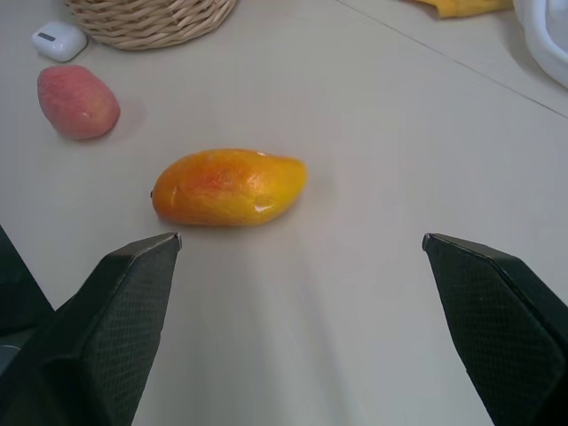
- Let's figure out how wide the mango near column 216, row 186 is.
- That'd be about 5.1 cm.
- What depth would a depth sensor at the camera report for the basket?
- Looks like 33.2 cm.
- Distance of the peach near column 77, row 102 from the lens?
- I'd say 28.8 cm.
